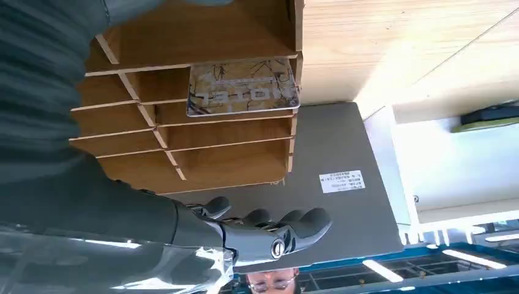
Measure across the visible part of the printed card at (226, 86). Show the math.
Real size ≈ 5.2 cm
Edge pixels: (188, 90), (294, 81)
Apparent size = √((294 − 188)² + (90 − 81)²) = 106 px
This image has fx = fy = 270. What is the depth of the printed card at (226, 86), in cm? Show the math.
Distance from the camera = focal length × real size ÷ apparent size = 270 × 5.2 ÷ 106 = 13.2 cm
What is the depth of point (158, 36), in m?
0.141
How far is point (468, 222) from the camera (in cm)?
49.6
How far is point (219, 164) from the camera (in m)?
0.245
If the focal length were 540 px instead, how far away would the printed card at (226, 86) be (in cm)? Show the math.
Distance from the camera = focal length × real size ÷ apparent size = 540 × 5.2 ÷ 106 = 26.5 cm
